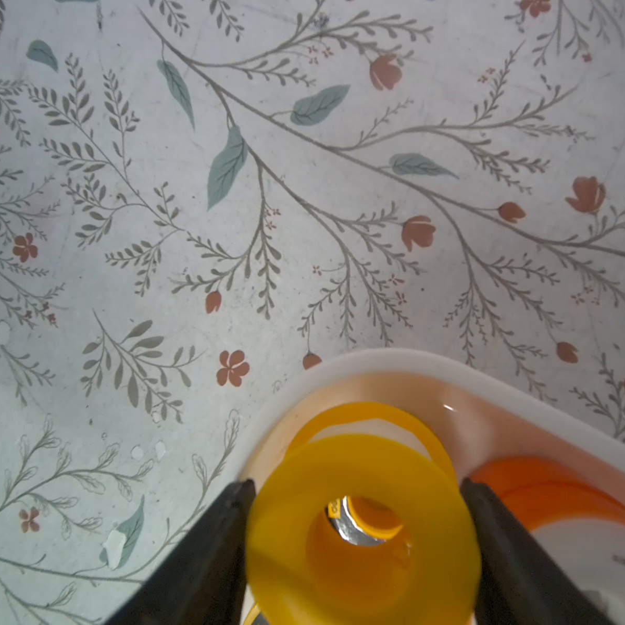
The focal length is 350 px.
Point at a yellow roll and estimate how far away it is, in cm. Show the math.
Location: (320, 580)
Opposite edges: (247, 529), (474, 529)
Size in the image = 474 - 247 = 227 px
Actual size ≈ 5.0 cm
Distance = focal length · actual size / size in the image = 350 · 5.0 / 227 = 7.7 cm
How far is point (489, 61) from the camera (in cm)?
16.5
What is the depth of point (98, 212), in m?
0.182
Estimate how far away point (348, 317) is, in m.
0.165
